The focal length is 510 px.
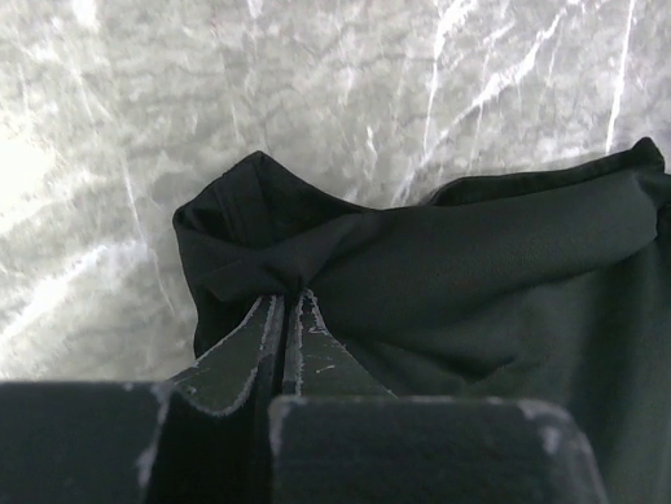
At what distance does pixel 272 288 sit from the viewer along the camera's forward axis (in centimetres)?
14.7

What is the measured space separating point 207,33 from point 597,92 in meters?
0.185

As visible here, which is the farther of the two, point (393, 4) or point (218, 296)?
point (393, 4)

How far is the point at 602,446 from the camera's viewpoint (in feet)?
0.795

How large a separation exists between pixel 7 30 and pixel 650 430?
30.6 cm

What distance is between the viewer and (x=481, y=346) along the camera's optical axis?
0.208 meters

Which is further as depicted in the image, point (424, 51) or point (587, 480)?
point (424, 51)

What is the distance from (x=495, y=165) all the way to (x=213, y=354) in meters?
0.166

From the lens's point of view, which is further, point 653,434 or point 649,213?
point 653,434

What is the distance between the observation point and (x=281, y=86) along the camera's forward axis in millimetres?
175

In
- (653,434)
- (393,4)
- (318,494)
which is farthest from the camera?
(653,434)

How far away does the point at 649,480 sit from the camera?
0.835 feet

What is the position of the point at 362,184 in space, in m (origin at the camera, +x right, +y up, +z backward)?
(0.010, 0.026, -0.193)

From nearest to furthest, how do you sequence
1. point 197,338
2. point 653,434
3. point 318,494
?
point 318,494 → point 197,338 → point 653,434

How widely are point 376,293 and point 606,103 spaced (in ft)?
0.529

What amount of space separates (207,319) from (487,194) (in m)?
0.124

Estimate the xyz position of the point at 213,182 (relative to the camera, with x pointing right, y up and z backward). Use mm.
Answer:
(-41, 24, -168)

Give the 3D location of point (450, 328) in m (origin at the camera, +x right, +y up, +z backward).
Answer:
(0.045, -0.030, -0.201)

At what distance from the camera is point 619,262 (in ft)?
0.767

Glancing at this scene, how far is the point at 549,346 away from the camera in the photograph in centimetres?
22.7

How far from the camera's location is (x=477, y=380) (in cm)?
21.3

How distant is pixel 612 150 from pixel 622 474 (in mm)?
154

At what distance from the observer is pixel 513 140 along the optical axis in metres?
0.224
